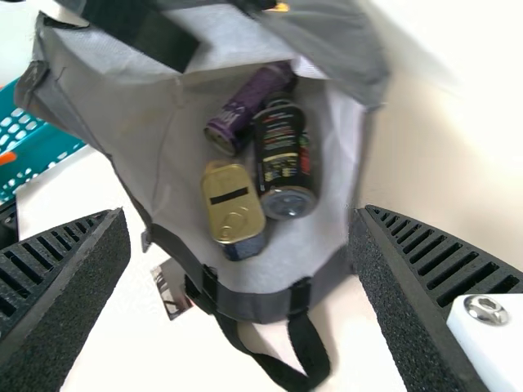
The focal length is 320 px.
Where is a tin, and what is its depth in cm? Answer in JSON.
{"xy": [237, 218], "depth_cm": 32.9}
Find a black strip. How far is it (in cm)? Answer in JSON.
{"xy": [240, 192], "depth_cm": 34.7}
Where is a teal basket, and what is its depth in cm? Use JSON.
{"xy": [38, 144], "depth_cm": 51.7}
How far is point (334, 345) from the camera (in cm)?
28.3
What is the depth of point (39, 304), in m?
0.068
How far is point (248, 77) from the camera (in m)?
0.512
